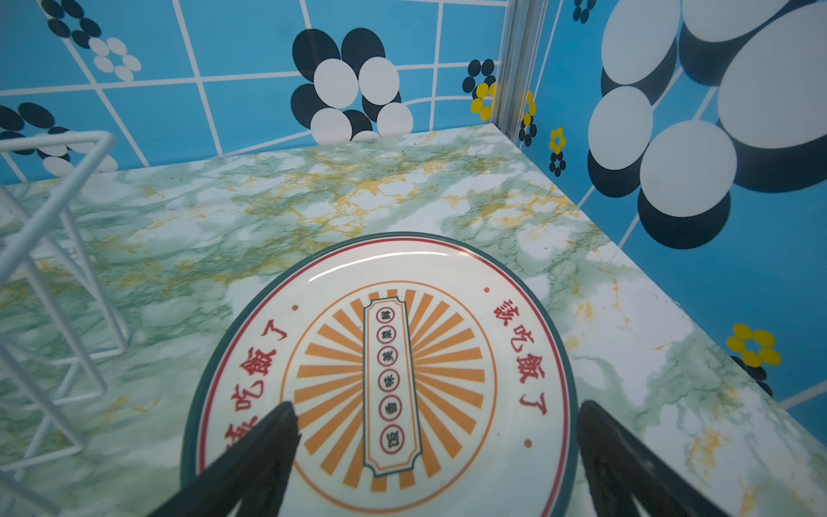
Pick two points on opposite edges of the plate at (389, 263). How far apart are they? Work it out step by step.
True span ≈ 17.8 cm
Edges: (203, 374), (570, 374)
Apparent span = 570 − 203 = 367 px
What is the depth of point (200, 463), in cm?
6.6
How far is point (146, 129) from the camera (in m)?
0.346
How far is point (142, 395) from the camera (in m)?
0.170
